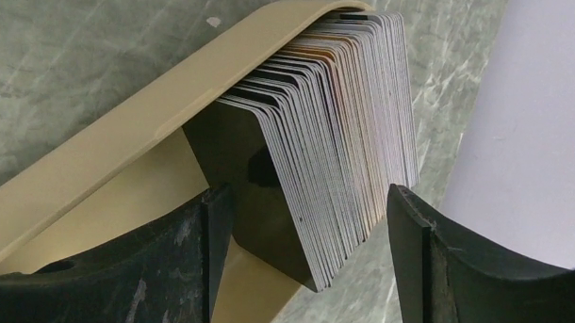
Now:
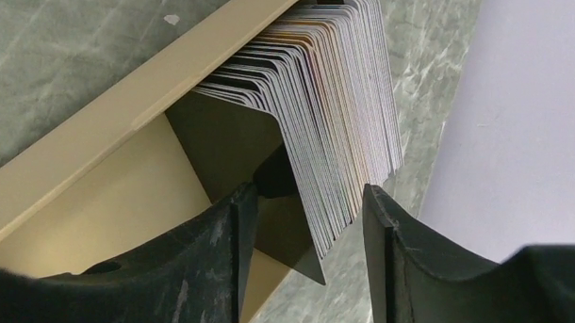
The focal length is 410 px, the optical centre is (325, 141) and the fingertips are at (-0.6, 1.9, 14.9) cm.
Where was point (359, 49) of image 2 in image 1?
[380, 65]
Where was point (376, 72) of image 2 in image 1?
[396, 88]
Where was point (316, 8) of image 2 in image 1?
[340, 22]
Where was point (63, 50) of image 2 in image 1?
[114, 47]
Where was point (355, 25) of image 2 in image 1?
[378, 42]
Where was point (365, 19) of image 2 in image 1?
[387, 35]
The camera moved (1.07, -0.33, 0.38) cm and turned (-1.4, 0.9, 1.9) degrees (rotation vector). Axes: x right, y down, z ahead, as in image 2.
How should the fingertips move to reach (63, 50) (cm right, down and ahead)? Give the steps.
Same point in image 1: (114, 47)
Lens distortion: small
Corrected for the turn = (114, 47) rotated by (1.4, -0.9, -1.9) degrees = (101, 43)
Shift in x = 101 - 63 = 38 px
Pixels from centre = 101 - 325 = -224 px
Depth = (focal length * move right - pixels from centre * move ahead) / shift = (410 * 1.07 - (-224) * 0.38) / 38 = (438.7 - (-85.12)) / 38 = 523.82 / 38 = 13.8 cm
Right of the camera = (x - centre x) * depth / focal length = (63 - 325) * 13.8 / 410 = -8.8 cm
Down from the camera = (y - centre y) * depth / focal length = (50 - 141) * 13.8 / 410 = -3.1 cm
Offset = (right, down, depth) - fingertips = (-8.8, -3.1, 13.8) - (-0.6, 1.9, 14.9) = (-8.2, -5.0, -1.1) cm
Would closing now pinch that exact spot? no
